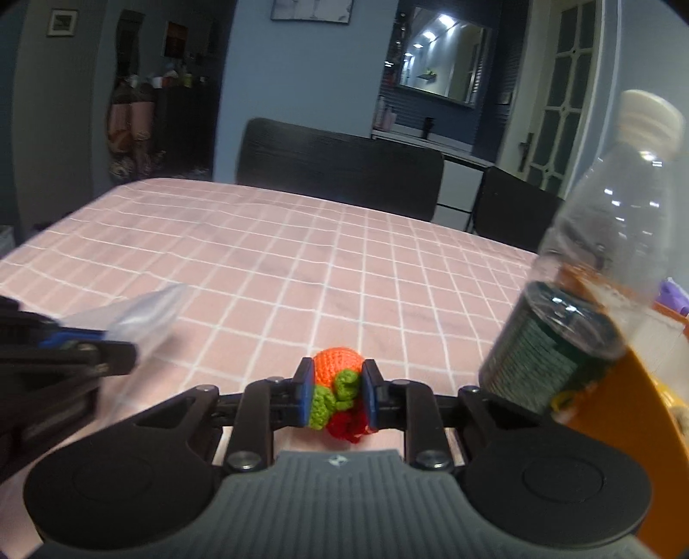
the point at (372,540) depth from viewpoint ... 3 cm.
range delta the point at (283,134) minus the point at (546,323) ... 47 cm.
the point at (281,174) z distance from camera ... 60 cm.
the point at (344,170) camera range ... 60 cm.
